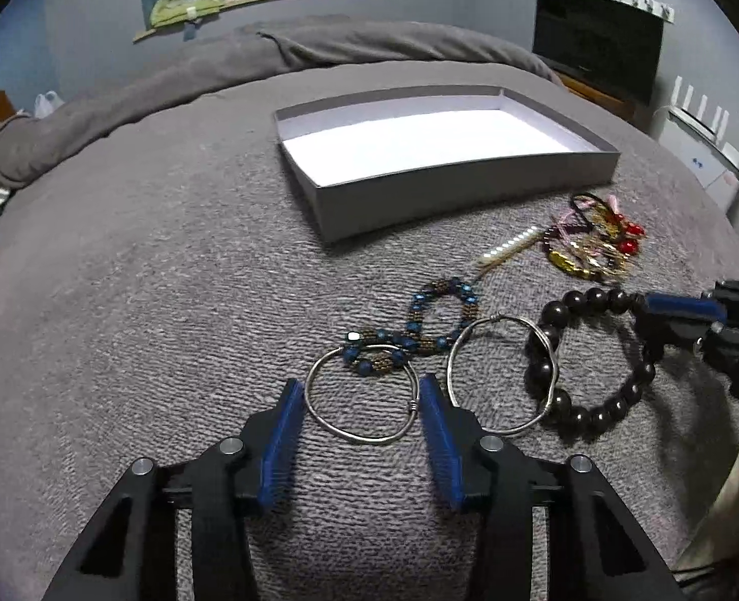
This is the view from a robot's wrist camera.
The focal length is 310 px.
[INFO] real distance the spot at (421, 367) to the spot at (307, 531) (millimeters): 79
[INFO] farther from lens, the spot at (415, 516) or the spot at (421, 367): spot at (421, 367)
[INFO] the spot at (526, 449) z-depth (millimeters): 103
